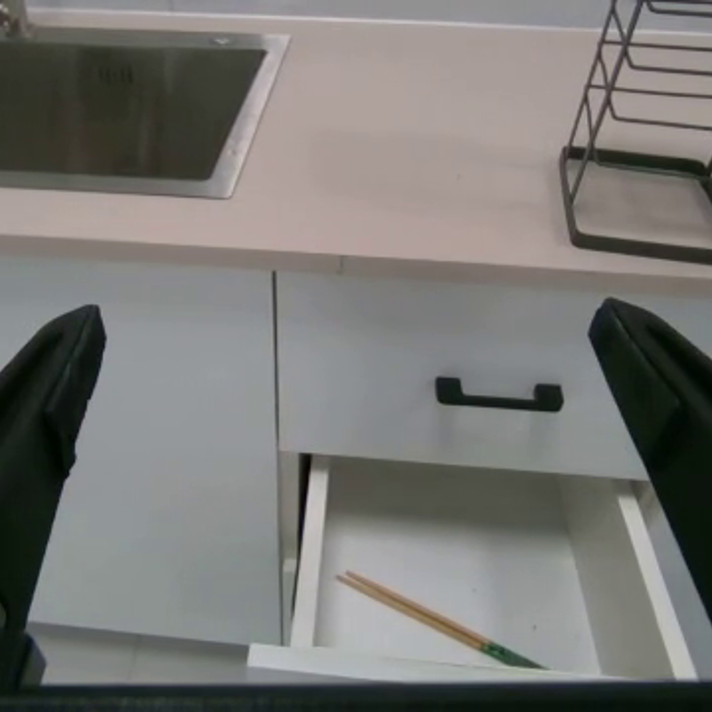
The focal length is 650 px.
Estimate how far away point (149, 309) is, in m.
0.51
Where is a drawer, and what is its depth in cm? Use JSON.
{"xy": [513, 550], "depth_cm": 73.5}
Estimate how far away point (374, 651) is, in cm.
65.5
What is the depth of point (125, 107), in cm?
84.6
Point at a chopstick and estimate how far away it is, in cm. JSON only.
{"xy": [368, 586], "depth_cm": 70.0}
